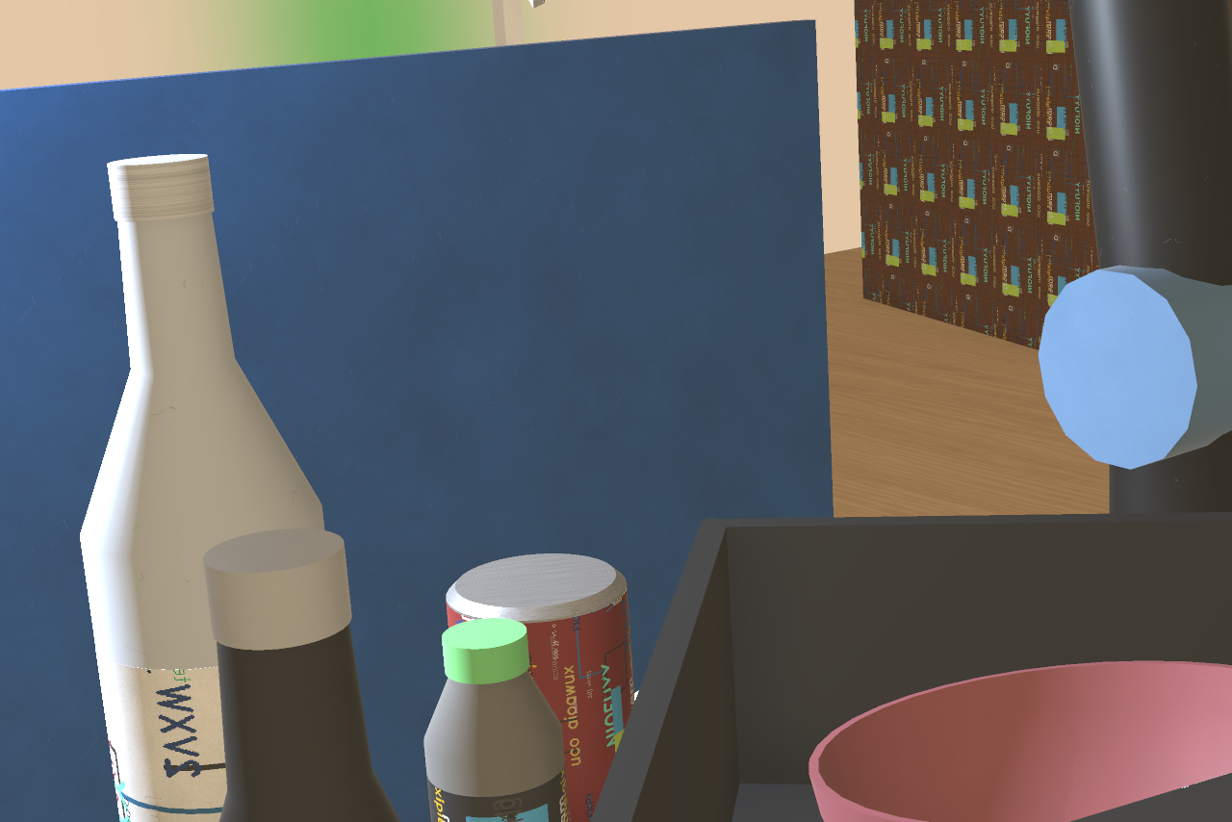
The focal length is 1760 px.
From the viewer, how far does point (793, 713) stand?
2.479 ft

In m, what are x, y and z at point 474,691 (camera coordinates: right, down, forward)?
(-0.049, 0.097, 0.612)

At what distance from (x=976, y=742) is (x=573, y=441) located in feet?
1.799

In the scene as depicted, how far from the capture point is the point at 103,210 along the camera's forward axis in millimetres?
922

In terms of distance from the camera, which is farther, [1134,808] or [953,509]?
[953,509]

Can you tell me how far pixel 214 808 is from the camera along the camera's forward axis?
0.548 meters

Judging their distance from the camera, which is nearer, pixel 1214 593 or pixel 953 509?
pixel 1214 593

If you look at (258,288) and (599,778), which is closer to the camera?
(599,778)

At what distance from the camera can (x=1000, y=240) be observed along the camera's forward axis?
4.873m

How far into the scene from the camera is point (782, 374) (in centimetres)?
121.8

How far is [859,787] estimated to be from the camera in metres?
0.573

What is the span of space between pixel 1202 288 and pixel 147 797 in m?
0.465

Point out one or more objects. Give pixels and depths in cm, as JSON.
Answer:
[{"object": "bottle", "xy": [175, 496], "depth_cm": 53.2}]

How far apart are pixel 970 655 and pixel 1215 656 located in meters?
0.098

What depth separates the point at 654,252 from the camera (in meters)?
1.138

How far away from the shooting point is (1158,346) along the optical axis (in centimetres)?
72.9

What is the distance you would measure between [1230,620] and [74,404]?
0.582m

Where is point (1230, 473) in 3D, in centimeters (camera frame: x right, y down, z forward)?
(26.4, 2.7, 75.7)
